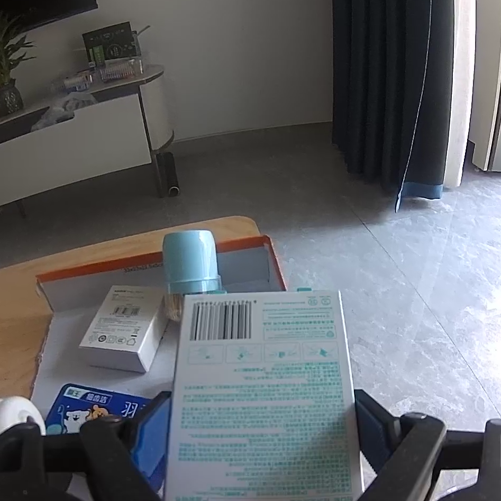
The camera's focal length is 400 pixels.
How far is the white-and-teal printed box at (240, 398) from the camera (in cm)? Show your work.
True size ≈ 6.0 cm
Edges: (172, 397), (354, 401)
Size in the image = √((354 - 172)² + (401 - 397)²) = 182 px
Distance from the camera = focal length · true size / size in the image = 400 · 6.0 / 182 = 13.2 cm
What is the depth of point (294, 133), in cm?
164.1
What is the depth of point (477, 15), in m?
0.974
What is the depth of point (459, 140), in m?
1.127
